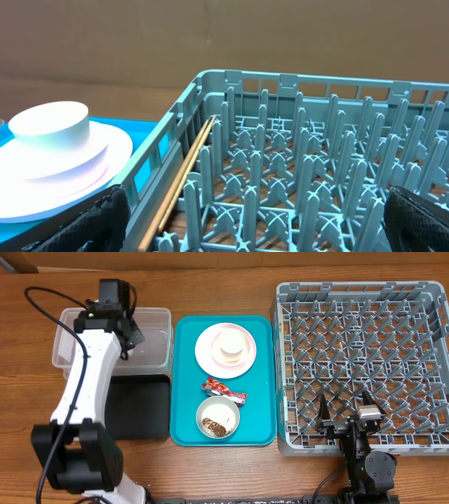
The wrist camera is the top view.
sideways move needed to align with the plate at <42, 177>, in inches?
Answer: 8.9 inches to the left
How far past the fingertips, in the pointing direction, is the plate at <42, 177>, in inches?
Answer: Approximately 5.9 inches
